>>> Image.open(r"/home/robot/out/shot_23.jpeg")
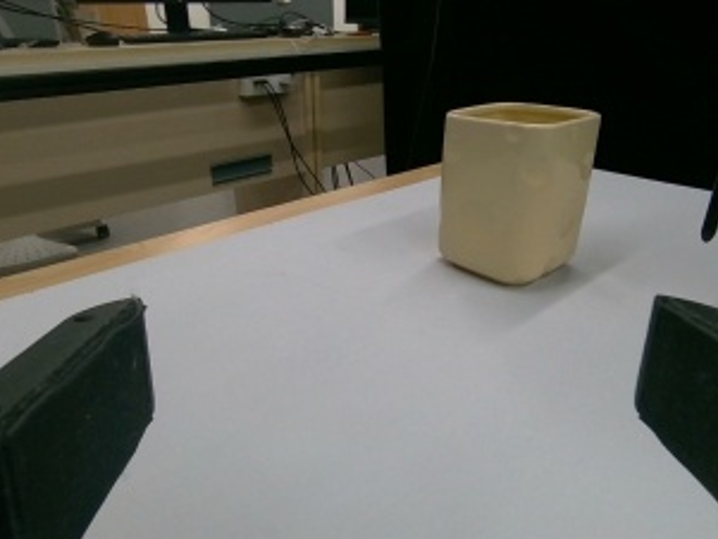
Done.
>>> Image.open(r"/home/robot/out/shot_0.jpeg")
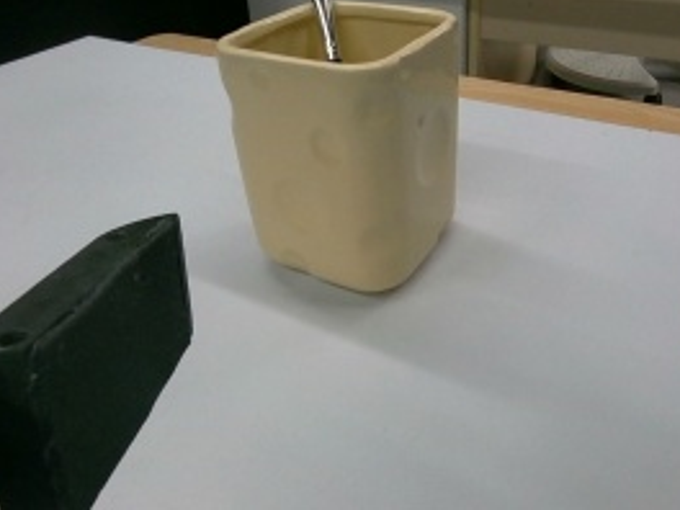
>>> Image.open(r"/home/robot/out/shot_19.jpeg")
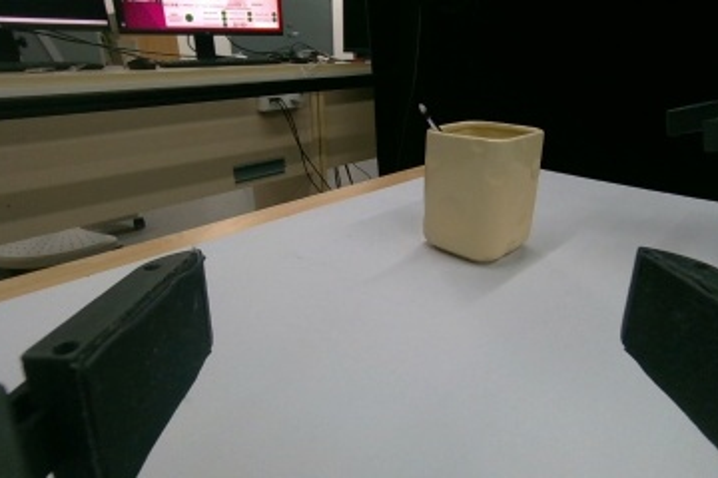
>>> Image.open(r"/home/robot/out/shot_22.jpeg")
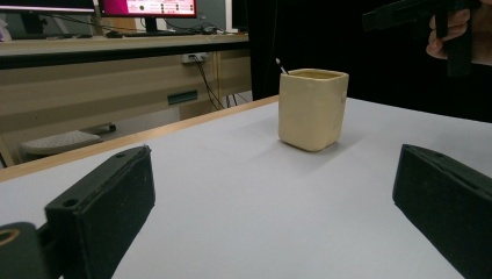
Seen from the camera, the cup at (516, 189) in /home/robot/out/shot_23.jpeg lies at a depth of 0.323m.
